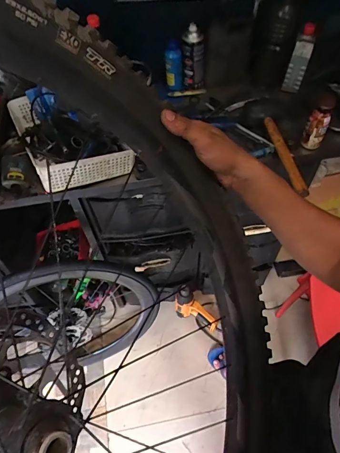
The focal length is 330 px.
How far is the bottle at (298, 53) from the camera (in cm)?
100.6
